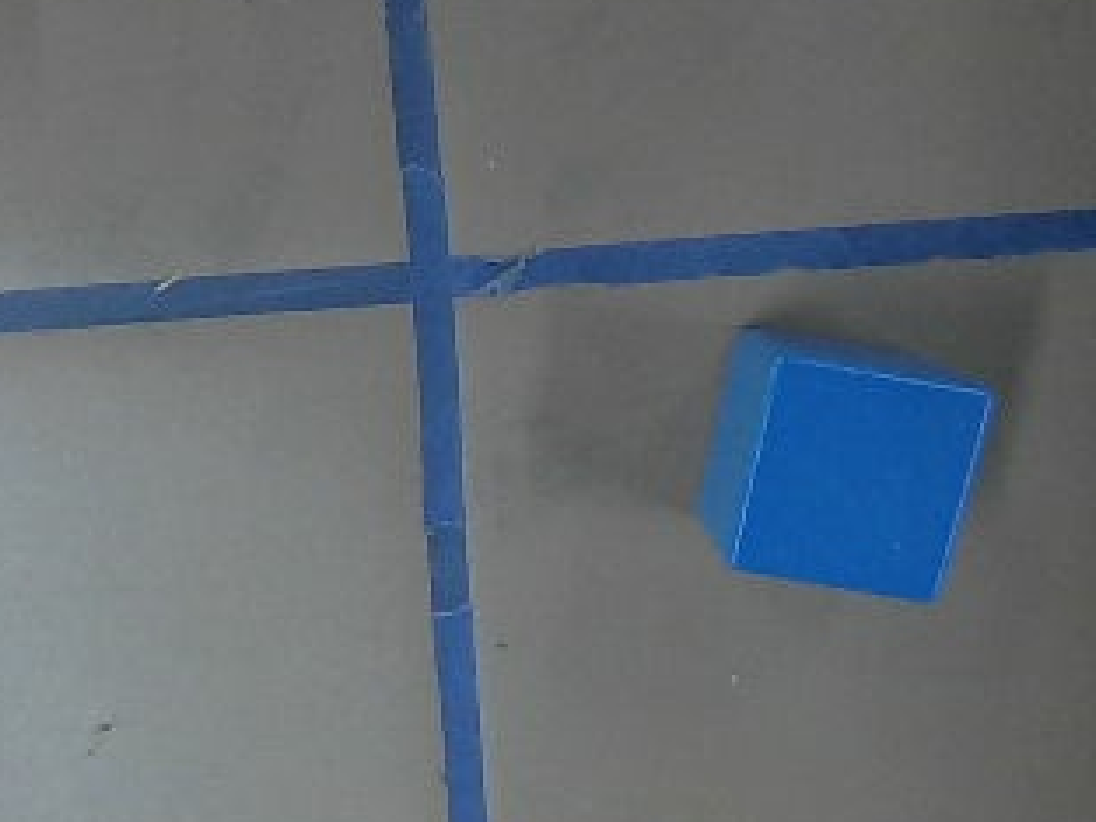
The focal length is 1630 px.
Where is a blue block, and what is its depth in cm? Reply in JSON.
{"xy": [849, 449], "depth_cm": 35.3}
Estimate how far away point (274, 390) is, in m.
0.401
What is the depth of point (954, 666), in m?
0.418
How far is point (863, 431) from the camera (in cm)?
35.2
